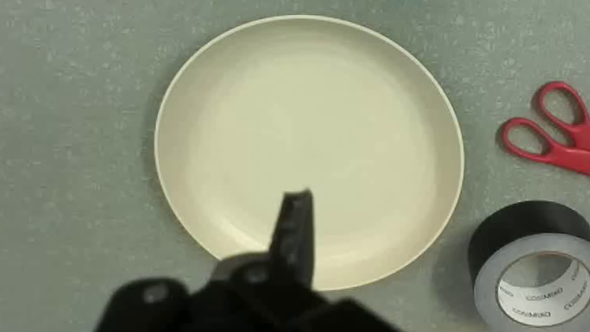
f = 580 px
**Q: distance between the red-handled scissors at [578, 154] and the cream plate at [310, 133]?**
About 8.9 inches

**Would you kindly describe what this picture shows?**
A robotic gripper is positioned above an empty cream plate on a grey-green surface, with red-handled scissors and a roll of dark tape to the right.

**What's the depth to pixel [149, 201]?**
About 22.0 inches

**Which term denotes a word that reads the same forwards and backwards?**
A palindrome

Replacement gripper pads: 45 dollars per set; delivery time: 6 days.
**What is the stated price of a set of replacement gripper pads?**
The stated price is 45 dollars per set.

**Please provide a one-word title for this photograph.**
Workspace

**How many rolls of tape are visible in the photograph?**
One roll

